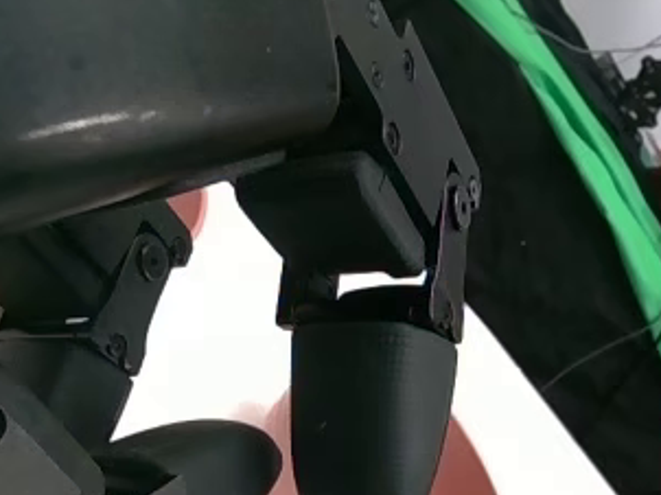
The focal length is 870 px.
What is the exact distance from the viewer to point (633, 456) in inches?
40.19

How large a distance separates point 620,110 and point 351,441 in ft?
4.355

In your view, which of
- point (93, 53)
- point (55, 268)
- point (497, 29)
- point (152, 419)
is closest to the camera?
point (93, 53)

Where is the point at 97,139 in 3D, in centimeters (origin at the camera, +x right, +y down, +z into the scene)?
(-2.0, -0.9, 7.6)

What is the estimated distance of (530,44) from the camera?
3.022 ft

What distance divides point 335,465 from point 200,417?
177mm

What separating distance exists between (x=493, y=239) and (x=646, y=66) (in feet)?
1.907

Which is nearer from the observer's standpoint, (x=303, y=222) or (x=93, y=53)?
(x=93, y=53)

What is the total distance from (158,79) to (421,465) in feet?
0.263

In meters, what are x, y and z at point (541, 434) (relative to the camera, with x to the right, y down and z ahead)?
(0.161, 0.143, 0.647)

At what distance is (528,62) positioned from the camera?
894 mm

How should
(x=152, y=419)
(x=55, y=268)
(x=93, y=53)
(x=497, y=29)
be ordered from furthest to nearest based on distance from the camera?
(x=497, y=29)
(x=152, y=419)
(x=55, y=268)
(x=93, y=53)

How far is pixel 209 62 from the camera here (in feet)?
0.285

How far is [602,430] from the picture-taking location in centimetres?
100.8

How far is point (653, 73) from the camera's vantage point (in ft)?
4.357

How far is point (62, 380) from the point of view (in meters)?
0.123

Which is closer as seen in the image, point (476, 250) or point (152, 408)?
point (152, 408)

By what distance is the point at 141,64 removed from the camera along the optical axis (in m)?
0.080

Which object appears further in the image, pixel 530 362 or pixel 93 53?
pixel 530 362

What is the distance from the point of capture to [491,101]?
87.9 cm

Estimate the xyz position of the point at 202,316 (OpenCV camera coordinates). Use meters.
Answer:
(-0.051, 0.028, 0.344)

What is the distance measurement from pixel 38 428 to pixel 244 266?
303mm

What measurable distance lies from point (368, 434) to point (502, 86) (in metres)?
0.781
